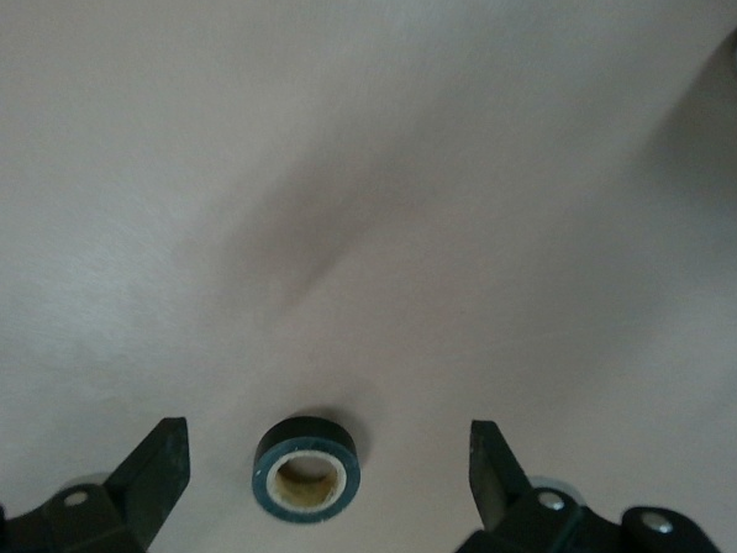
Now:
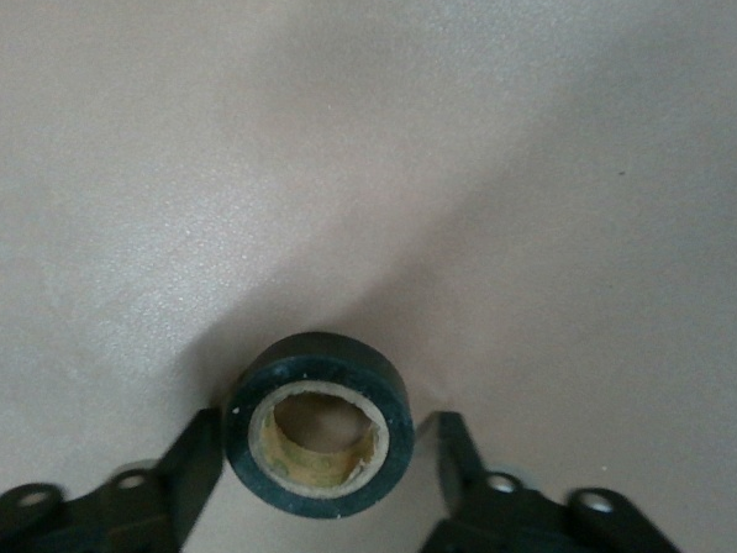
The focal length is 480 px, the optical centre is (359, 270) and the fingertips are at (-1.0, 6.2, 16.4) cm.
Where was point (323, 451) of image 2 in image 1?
[307, 482]
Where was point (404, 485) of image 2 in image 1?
[356, 499]
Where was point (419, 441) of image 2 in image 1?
[363, 475]
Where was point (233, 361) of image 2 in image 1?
[245, 440]
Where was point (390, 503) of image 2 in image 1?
[350, 509]
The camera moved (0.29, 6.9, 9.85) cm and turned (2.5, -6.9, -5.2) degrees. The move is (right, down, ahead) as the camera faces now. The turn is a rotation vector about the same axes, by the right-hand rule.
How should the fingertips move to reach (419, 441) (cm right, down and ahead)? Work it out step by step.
In image 1: (363, 475)
Lens distortion: small
Corrected for the turn = (363, 475) rotated by (-2.5, 6.9, 5.2) degrees = (402, 504)
Shift in y = 504 − 441 = 63 px
Pixels from centre = 504 − 270 = 234 px
Depth = (focal length × move down − pixels from centre × move ahead) ÷ shift = (480 × 6.9 − 234 × 9.85) ÷ 63 = (3312 − 2304.9) ÷ 63 = 1007.1 ÷ 63 = 16.0 cm
Right of the camera = (x − centre x) × depth ÷ focal length = (419 − 359) × 16.0 ÷ 480 = 2.0 cm
Down from the camera = (y − centre y) × depth ÷ focal length = (441 − 270) × 16.0 ÷ 480 = 5.7 cm
Offset = (right, down, depth) − fingertips = (2.0, 5.7, 16.0) − (-1.0, 6.2, 16.4) = (3.0, -0.5, -0.4) cm
If I closed now, would that point be between the fingertips? maybe
